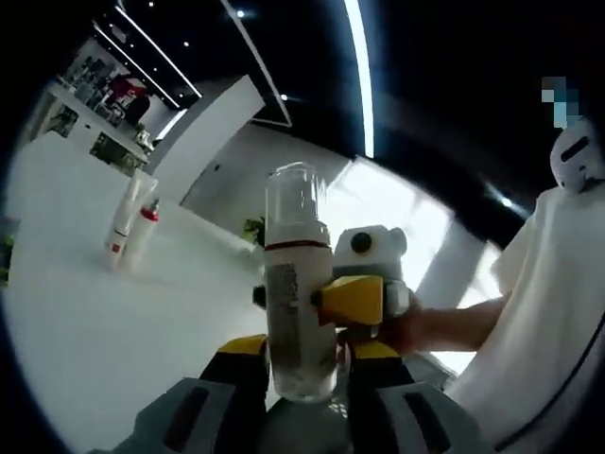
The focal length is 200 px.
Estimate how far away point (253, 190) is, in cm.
287.9
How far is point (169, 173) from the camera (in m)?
2.060
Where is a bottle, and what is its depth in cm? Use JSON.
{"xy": [297, 238], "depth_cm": 9.3}
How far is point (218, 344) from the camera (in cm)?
33.2
